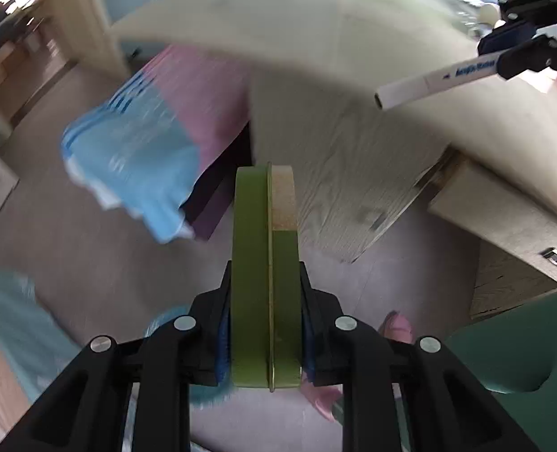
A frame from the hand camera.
Q1. Which one is more in the foreground, the surface at (x=280, y=139) or the surface at (x=347, y=25)?
A. the surface at (x=280, y=139) B. the surface at (x=347, y=25)
A1. B

Q2. I need to know which is nearer the camera, the surface at (x=357, y=41) or the surface at (x=290, y=376).
A. the surface at (x=290, y=376) B. the surface at (x=357, y=41)
A2. A

Q3. please estimate depth for the surface at (x=209, y=183)
A. 287 cm B. 73 cm C. 116 cm D. 182 cm
A3. B

Q4. Is the separation between the surface at (x=371, y=59) and the camera under 10 cm?
A. No B. Yes
A4. A

Q5. From the camera, how far is the surface at (x=290, y=133)?
A. 47 cm B. 83 cm C. 259 cm D. 147 cm
A5. A

Q6. Work out how far the surface at (x=357, y=41) is from the surface at (x=371, y=59).
A. 2 cm B. 4 cm
A6. B

Q7. I'd like to know the distance between the surface at (x=280, y=139) and the surface at (x=209, y=183).
A. 31 cm B. 14 cm
A7. A

